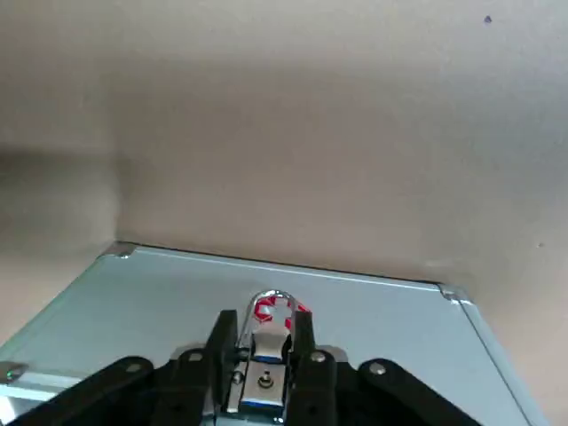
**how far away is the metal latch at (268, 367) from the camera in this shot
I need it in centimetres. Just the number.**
14

